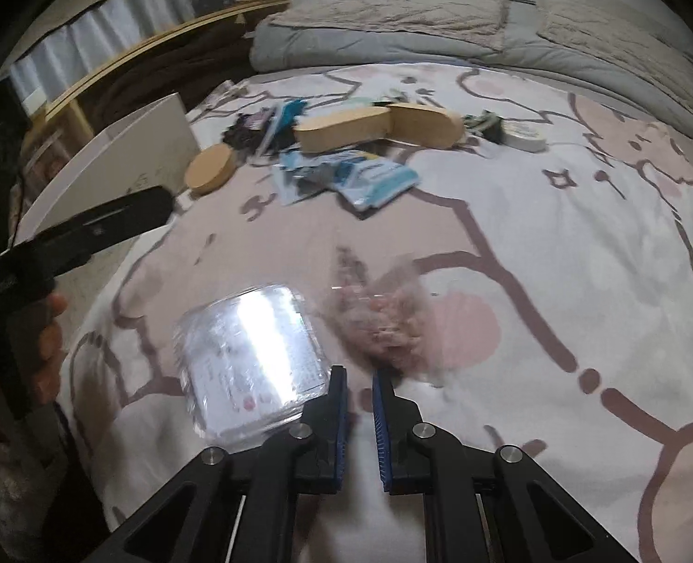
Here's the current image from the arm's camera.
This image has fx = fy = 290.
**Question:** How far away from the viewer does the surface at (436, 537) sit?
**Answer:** It's 1.5 inches away.

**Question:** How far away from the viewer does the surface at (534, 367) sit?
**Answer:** It's 4.1 inches away.

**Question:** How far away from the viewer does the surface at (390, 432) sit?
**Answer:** It's 3.0 inches away.

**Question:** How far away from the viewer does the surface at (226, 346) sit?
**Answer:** It's 5.6 inches away.

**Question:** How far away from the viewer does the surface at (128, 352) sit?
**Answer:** It's 6.6 inches away.

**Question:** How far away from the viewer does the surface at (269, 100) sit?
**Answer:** It's 18.5 inches away.

